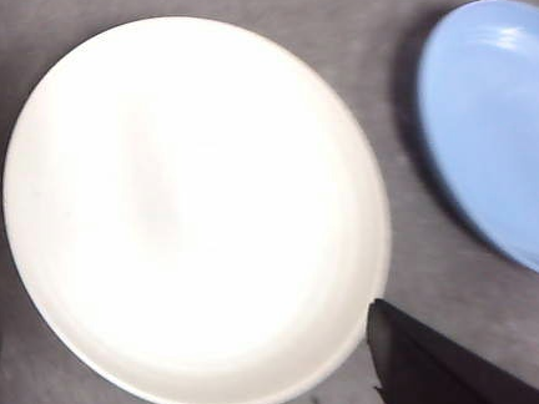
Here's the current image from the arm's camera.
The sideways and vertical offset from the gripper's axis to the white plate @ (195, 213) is 0.4 centimetres to the right and 5.2 centimetres down.
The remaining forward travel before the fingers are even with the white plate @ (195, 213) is 17.7 centimetres.
